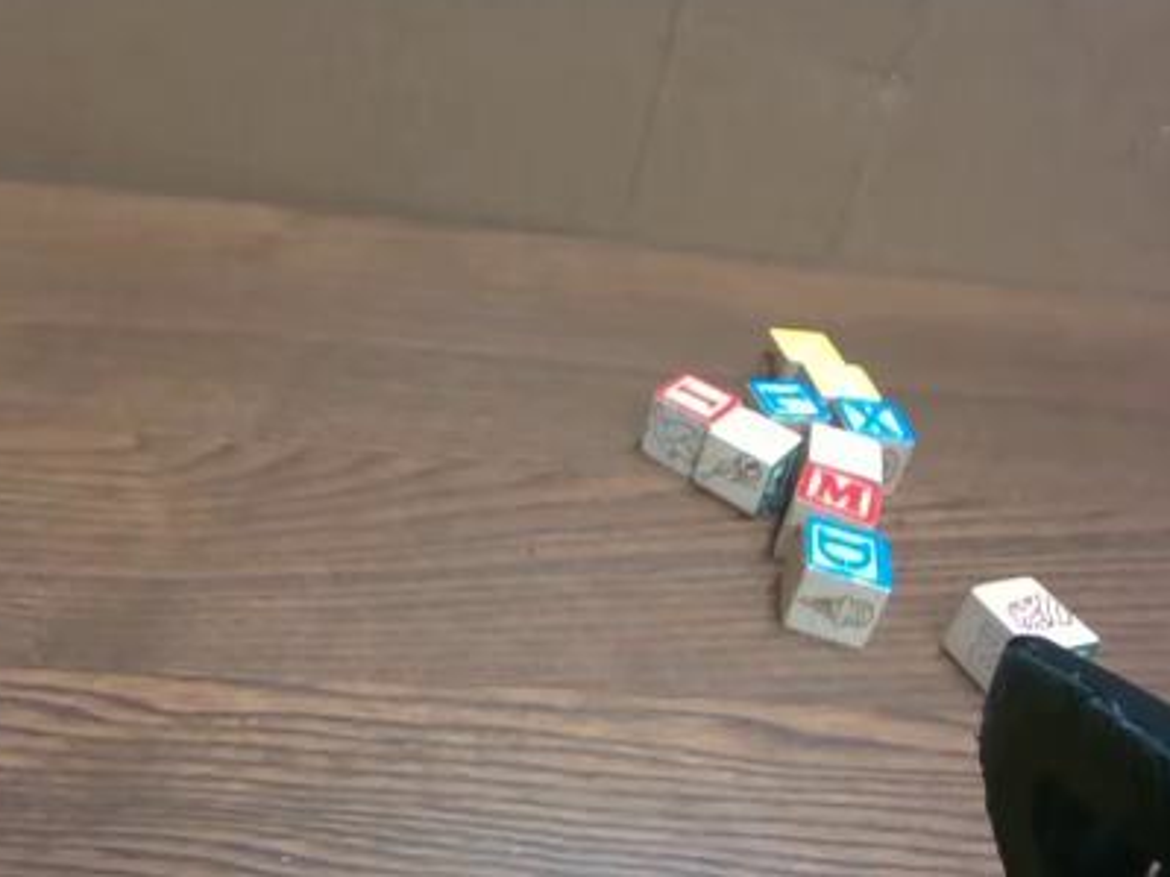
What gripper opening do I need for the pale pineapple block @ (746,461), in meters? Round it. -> 0.04m
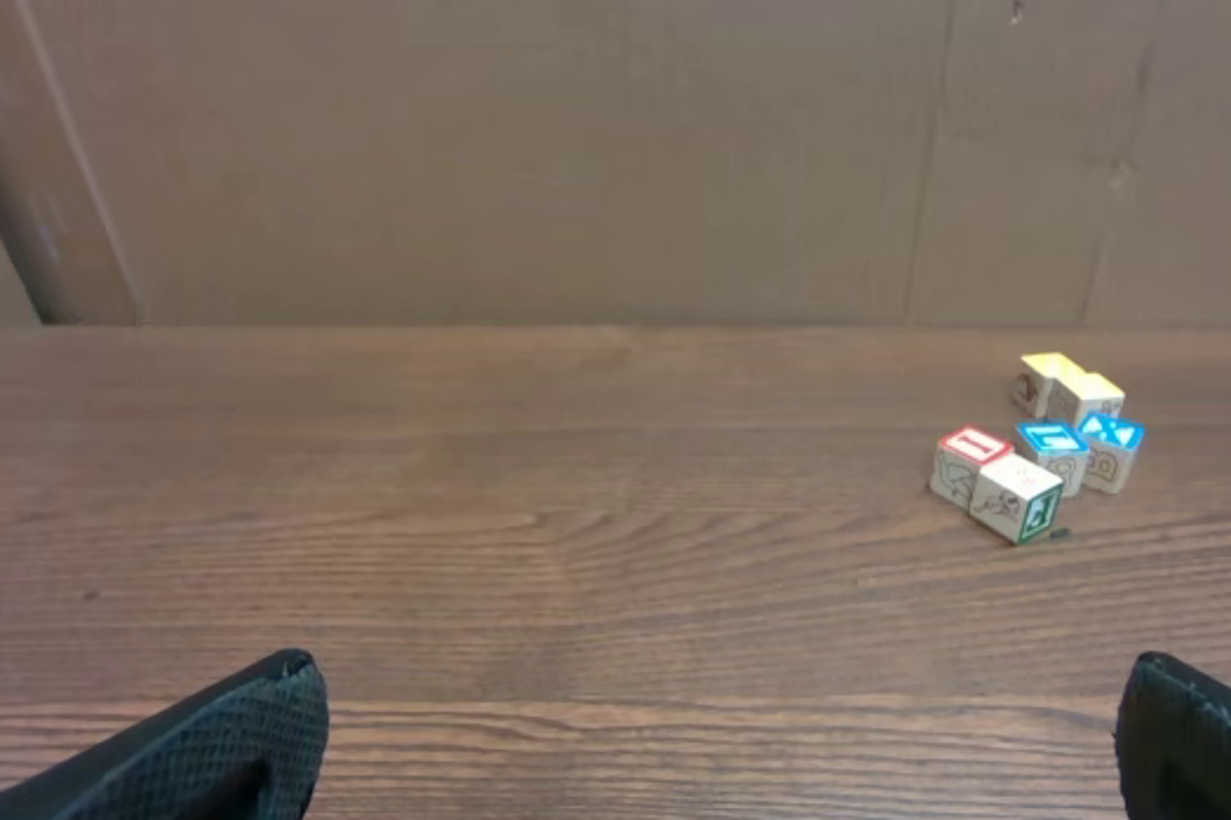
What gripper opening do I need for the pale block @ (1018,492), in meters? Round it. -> 0.04m
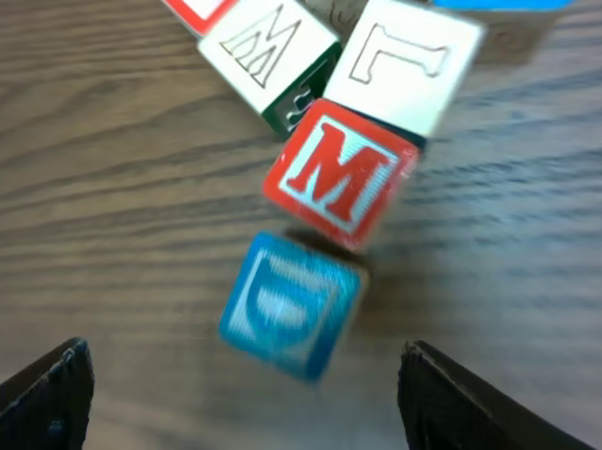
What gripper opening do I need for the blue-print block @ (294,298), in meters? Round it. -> 0.03m
